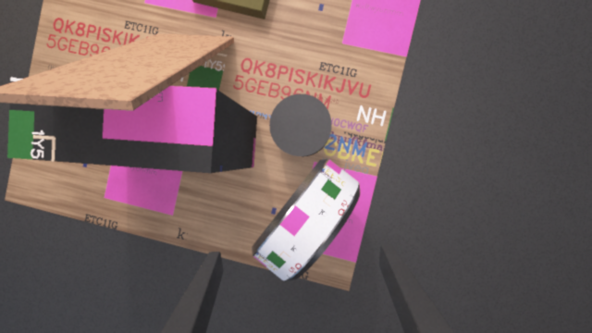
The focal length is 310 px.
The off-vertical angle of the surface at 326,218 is 69°.
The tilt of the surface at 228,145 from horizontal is 90°.
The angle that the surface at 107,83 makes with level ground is 60°.
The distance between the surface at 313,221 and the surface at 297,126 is 7.9 centimeters.
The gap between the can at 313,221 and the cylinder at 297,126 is 0.7 centimeters.
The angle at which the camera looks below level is 85°.
